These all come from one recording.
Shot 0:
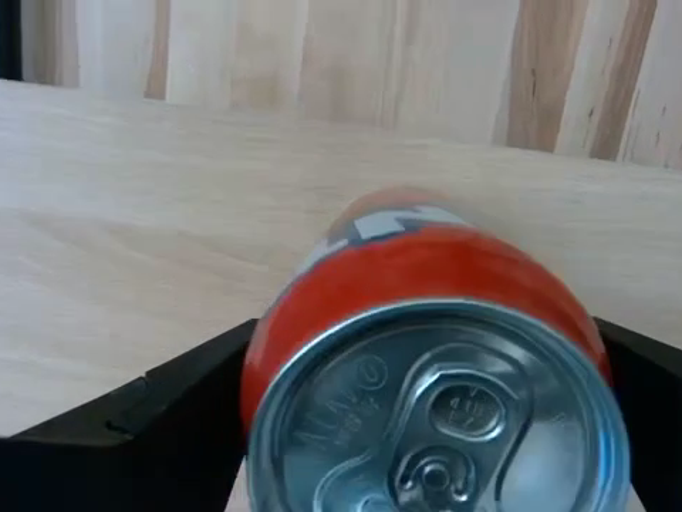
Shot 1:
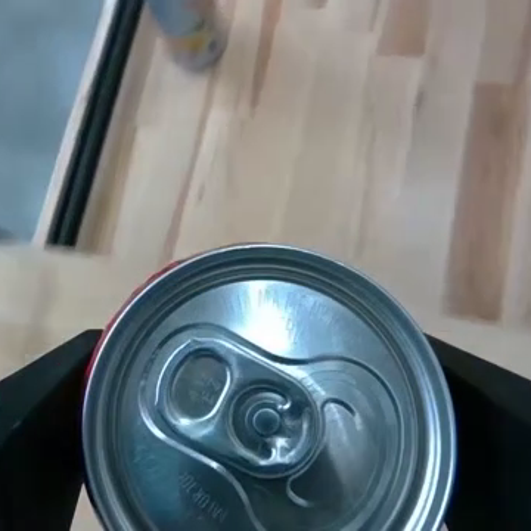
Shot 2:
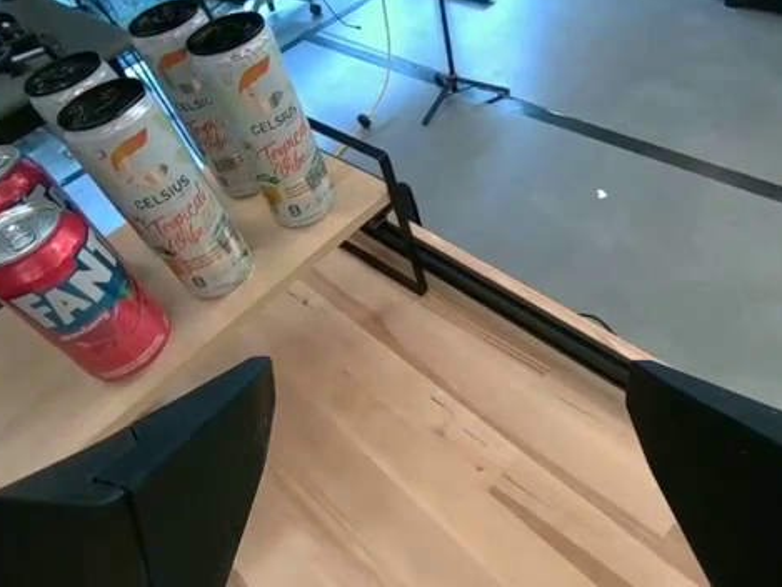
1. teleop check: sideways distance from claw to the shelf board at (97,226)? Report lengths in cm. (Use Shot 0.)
Left: 12.4 centimeters
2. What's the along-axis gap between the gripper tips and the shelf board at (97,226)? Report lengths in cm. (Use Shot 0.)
7.6 centimeters
